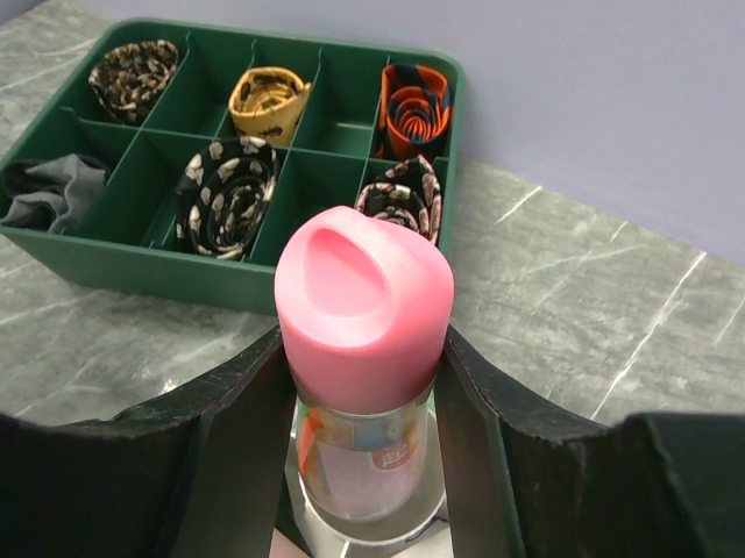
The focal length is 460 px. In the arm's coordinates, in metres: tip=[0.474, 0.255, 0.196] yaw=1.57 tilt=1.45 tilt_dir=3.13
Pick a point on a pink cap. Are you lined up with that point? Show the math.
Pink cap: pixel (366, 290)
Going straight down, the gripper lands at: (364, 333)
Offset right in the image ≈ 0.001 m
Offset up in the image ≈ -0.012 m (measured in the arm's xy plane; from this camera angle, the point appears above the landing spot)
Image right, in the arm's axes = (cos(yaw), sin(yaw)) = (cos(1.57), sin(1.57)) = (0.001, 1.000)
Image up, in the arm's axes = (-sin(yaw), cos(yaw)) = (-1.000, 0.001)
Move = offset right × image right + offset up × image up = 0.001 × (0.001, 1.000) + (-0.012) × (-1.000, 0.001) = (0.012, 0.001) m
New position = tip + move = (0.474, 0.255) + (0.012, 0.001) = (0.486, 0.256) m
Length of the move = √(0.012² + 0.001²) = 0.012 m
Lined up (within 0.02 m)? 0.012 < 0.02, so yes
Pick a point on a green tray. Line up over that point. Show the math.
Green tray: pixel (122, 250)
Going straight down, the gripper lands at: (364, 333)
Offset right in the image ≈ -0.151 m
Offset up in the image ≈ 0.097 m
Image right, in the arm's axes = (cos(yaw), sin(yaw)) = (cos(1.57), sin(1.57)) = (0.001, 1.000)
Image up, in the arm's axes = (-sin(yaw), cos(yaw)) = (-1.000, 0.001)
Move = offset right × image right + offset up × image up = -0.151 × (0.001, 1.000) + 0.097 × (-1.000, 0.001) = (-0.097, -0.151) m
New position = tip + move = (0.474, 0.255) + (-0.097, -0.151) = (0.377, 0.104) m
Length of the move = √((-0.097)² + (-0.151)²) = 0.179 m
Lined up before moving (within 0.02 m)? 0.179 ≥ 0.02, so no
